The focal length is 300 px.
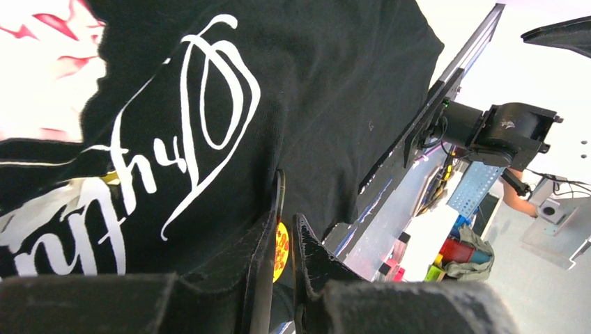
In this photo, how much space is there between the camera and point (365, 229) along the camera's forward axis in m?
0.45

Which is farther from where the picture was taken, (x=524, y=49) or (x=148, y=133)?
(x=524, y=49)

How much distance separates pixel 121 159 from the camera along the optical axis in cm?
9.6

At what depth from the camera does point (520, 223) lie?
2.86 m

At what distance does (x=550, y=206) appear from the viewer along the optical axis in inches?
31.51

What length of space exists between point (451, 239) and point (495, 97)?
2316mm

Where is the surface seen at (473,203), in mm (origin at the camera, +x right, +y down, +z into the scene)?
(601, 122, 1029)

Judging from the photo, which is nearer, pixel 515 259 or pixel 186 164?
pixel 186 164

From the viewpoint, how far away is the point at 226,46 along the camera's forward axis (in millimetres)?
110

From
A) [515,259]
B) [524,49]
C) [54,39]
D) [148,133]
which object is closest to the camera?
[54,39]

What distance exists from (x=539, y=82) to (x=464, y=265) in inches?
89.46

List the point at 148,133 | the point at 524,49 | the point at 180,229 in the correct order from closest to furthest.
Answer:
the point at 148,133 < the point at 180,229 < the point at 524,49

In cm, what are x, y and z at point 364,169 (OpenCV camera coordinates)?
(7.3, 0.1, 33.3)

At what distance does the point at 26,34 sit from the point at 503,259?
3.35m

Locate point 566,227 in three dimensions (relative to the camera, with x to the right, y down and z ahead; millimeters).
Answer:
(667, 147, 740)

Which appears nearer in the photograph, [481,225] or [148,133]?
[148,133]

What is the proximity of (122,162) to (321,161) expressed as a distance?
0.14 m

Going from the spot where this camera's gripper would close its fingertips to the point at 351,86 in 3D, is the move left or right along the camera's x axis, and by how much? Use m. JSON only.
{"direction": "right", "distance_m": 0.043}

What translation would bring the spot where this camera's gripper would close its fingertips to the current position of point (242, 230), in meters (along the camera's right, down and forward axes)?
(-0.025, 0.011, 0.021)

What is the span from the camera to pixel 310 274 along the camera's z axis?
7.4 centimetres

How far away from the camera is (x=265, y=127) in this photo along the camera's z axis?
0.15 metres

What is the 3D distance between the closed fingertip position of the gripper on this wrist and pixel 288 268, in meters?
0.11

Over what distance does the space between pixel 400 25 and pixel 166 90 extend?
19.5 cm

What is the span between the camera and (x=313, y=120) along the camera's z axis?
0.18 metres

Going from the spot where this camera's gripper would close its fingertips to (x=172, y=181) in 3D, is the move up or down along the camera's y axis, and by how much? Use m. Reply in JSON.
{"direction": "up", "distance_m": 0.019}

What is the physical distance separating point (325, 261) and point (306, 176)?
131 mm

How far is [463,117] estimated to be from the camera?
445 mm
